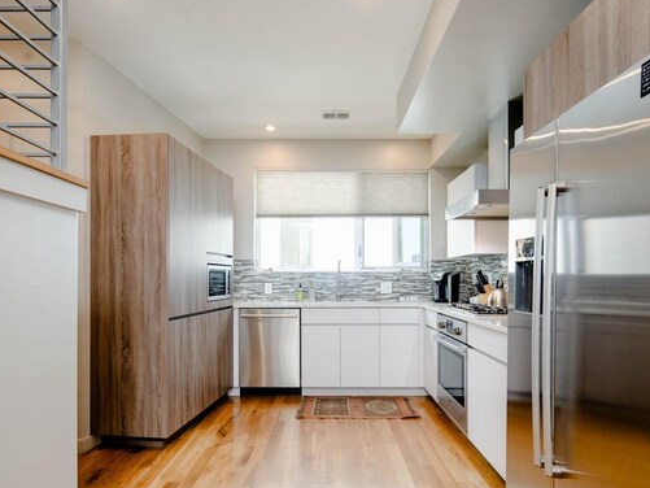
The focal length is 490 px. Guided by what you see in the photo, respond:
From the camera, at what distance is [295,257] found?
18.1 feet

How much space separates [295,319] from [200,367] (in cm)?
110

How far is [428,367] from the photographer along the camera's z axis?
14.4 ft

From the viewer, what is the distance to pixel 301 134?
533cm

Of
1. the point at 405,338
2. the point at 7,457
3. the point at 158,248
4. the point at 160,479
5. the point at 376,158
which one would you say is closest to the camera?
the point at 7,457

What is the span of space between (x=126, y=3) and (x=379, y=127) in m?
2.84

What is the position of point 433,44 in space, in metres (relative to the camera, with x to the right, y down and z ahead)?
(0.60, -1.09, 2.63)

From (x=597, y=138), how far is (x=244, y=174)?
4.42 metres

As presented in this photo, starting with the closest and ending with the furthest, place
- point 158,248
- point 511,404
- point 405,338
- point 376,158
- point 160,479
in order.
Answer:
point 511,404 < point 160,479 < point 158,248 < point 405,338 < point 376,158

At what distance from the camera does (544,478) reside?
1.81m

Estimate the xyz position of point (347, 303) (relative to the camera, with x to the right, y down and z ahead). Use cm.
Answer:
(22, 57, 470)

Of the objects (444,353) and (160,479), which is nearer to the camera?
(160,479)

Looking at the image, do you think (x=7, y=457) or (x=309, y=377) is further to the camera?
(x=309, y=377)

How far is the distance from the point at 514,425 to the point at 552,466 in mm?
440

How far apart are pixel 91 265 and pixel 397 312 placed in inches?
106

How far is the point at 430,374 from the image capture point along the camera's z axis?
434 cm

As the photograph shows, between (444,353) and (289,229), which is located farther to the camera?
(289,229)

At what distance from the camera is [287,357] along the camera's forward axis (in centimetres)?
471

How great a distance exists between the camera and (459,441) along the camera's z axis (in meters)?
3.36

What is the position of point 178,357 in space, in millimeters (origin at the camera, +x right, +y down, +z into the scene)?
(-1042, 810, 3488)

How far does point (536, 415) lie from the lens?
176cm

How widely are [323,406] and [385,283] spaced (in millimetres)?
1632

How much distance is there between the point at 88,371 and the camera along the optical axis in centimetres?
331
